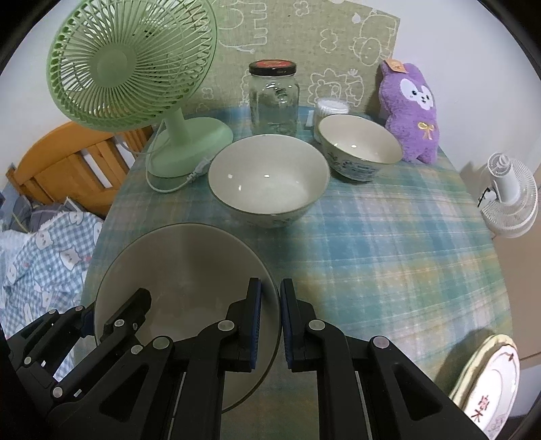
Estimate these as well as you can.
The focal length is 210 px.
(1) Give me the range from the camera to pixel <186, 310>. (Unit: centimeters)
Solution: 15.2 cm
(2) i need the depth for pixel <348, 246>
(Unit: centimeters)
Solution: 23.4 cm
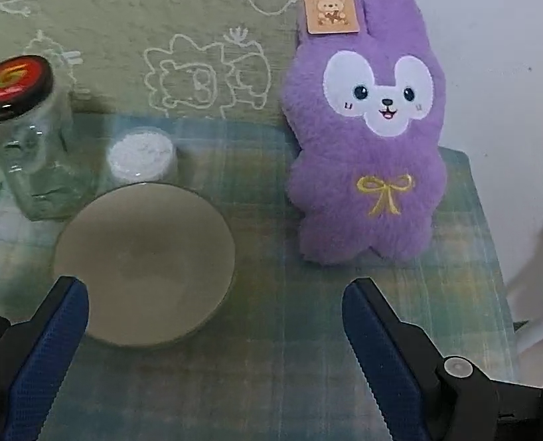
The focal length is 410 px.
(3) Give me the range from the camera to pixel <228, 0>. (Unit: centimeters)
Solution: 31.2 cm
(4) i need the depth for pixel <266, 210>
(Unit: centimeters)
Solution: 36.8 cm
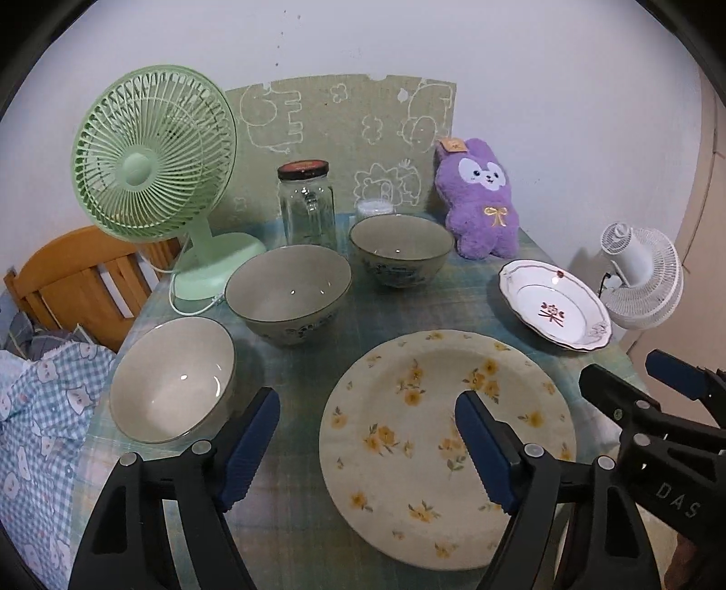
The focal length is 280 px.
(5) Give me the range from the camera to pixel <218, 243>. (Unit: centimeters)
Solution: 42.1 cm
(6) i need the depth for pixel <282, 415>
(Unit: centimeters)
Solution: 22.9 cm
